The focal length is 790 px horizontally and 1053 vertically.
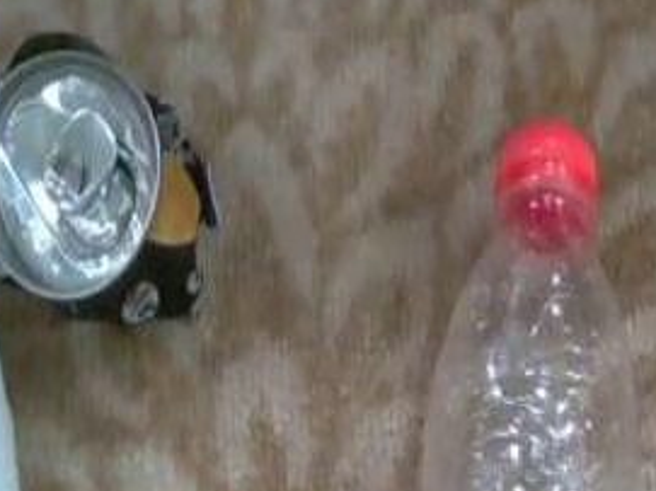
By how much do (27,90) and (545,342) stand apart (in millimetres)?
156

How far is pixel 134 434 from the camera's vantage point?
0.251 meters

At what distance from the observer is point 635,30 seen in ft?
1.001

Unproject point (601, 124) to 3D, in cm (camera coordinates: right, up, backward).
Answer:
(10.2, 3.5, -28.7)

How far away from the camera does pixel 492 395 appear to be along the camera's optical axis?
0.639 ft

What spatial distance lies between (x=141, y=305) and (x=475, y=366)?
0.348 ft

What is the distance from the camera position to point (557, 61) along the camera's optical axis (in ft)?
0.987

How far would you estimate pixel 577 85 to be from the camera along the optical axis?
11.64 inches

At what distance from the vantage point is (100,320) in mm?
255

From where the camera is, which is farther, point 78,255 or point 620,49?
point 620,49

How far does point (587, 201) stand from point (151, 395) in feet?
0.468

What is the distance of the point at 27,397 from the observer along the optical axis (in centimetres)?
26.1

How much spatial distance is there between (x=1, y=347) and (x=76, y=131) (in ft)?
0.209

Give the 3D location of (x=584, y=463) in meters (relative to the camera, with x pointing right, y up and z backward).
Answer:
(0.064, -0.040, -0.185)

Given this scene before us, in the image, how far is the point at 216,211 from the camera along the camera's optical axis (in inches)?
10.15

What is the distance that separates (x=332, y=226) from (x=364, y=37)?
2.60 inches

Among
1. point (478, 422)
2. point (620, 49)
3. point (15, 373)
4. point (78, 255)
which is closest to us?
point (478, 422)

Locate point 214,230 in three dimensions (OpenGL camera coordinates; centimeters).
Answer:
(-3.7, 0.3, -28.1)

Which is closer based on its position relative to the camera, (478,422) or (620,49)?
(478,422)

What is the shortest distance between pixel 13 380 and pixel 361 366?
10.8cm

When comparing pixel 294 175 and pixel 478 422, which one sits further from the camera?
pixel 294 175

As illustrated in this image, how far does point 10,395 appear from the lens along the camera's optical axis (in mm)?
263

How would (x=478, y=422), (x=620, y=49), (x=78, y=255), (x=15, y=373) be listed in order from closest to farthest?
(x=478, y=422) < (x=78, y=255) < (x=15, y=373) < (x=620, y=49)
